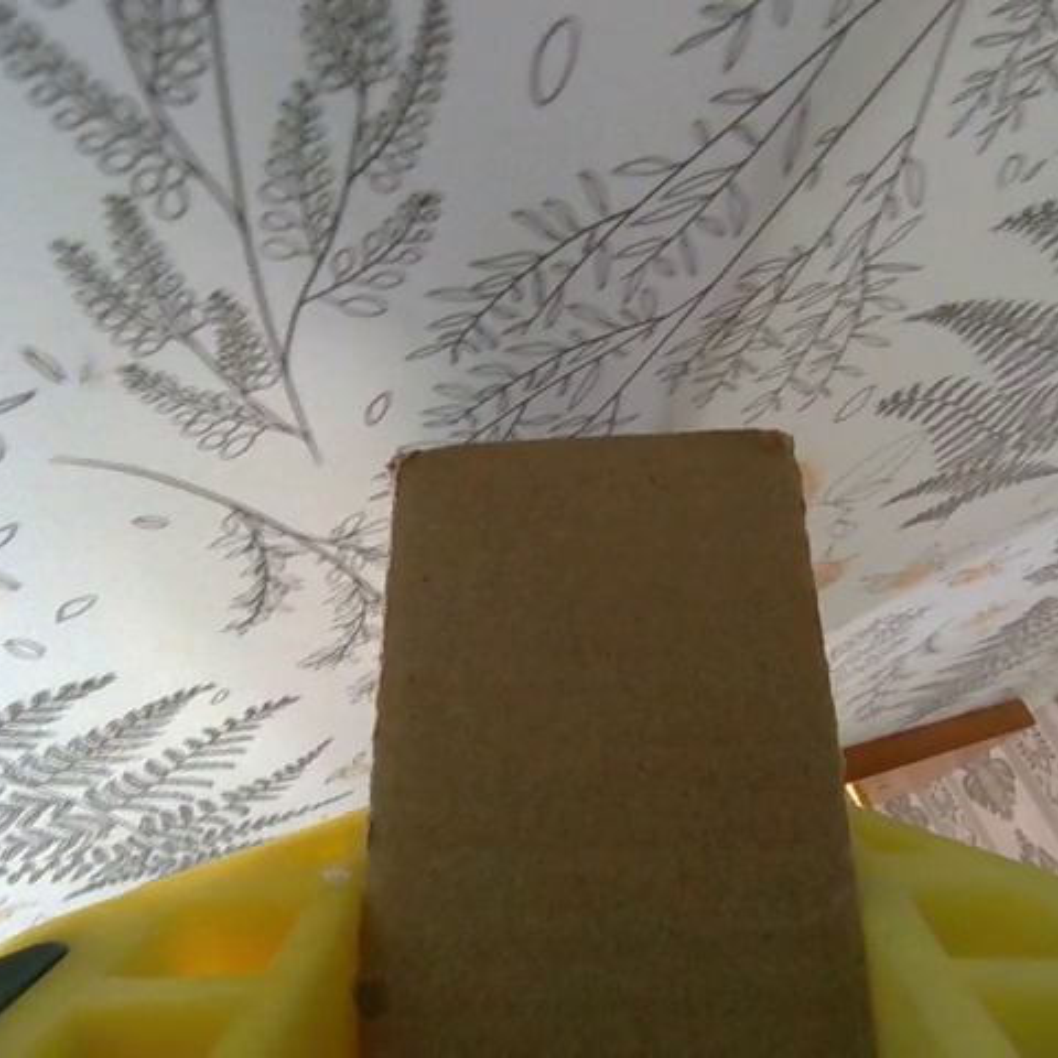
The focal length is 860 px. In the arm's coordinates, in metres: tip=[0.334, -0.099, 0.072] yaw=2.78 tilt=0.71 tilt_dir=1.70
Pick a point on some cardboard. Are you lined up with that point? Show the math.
Cardboard: pixel (609, 865)
Where the gripper would land if it went straight down: (443, 444)
Offset right in the picture ≈ -0.002 m
Offset up in the picture ≈ 0.025 m (measured in the arm's xy plane; from this camera angle, the point appears below the landing spot)
Picture right, in the arm's axes = (cos(yaw), sin(yaw)) = (cos(2.78), sin(2.78)) = (-0.935, 0.354)
Picture up, in the arm's axes = (-sin(yaw), cos(yaw)) = (-0.354, -0.935)
Move = offset right × picture right + offset up × picture up = -0.002 × (-0.935, 0.354) + 0.025 × (-0.354, -0.935) = (-0.007, -0.024) m
New position = tip + move = (0.334, -0.099) + (-0.007, -0.024) = (0.327, -0.123) m
Distance to move = √((-0.007)² + (-0.024)²) = 0.025 m
Lined up (within 0.02 m)? 0.025 ≥ 0.02, so no
